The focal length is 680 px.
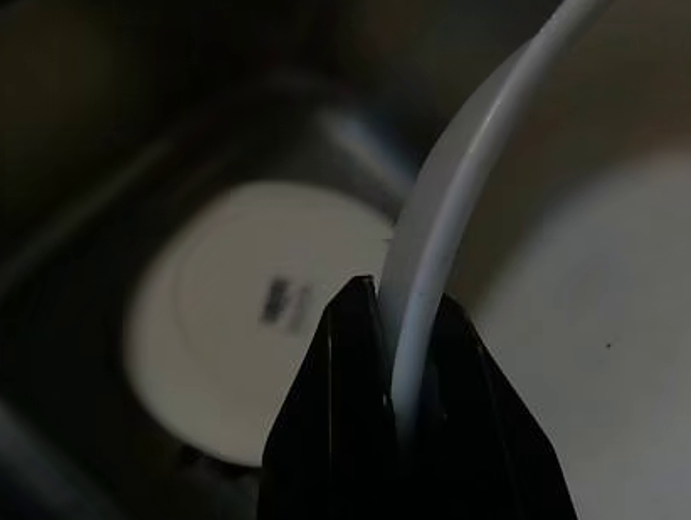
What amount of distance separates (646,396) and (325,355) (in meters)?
0.096

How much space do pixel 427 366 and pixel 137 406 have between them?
0.293 meters

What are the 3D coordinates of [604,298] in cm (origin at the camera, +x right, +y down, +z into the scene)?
(5.1, 0.7, 13.7)

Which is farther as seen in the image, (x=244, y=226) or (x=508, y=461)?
(x=244, y=226)

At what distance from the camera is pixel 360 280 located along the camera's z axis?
0.095 meters

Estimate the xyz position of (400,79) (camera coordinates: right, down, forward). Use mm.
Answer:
(37, -119, 440)

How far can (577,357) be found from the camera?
139 millimetres

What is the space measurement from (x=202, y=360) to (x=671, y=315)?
241 mm

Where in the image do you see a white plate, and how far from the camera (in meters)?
[241,310], 0.356 meters

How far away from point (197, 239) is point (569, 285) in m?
0.261

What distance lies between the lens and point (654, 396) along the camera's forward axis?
0.149 meters

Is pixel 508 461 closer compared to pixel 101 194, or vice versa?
pixel 508 461

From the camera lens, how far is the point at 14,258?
34.2 cm

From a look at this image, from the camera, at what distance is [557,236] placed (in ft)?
0.425

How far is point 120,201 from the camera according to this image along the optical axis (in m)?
0.383

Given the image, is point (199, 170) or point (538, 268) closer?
point (538, 268)

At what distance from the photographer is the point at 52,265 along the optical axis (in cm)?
35.5

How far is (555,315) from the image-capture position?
134 mm
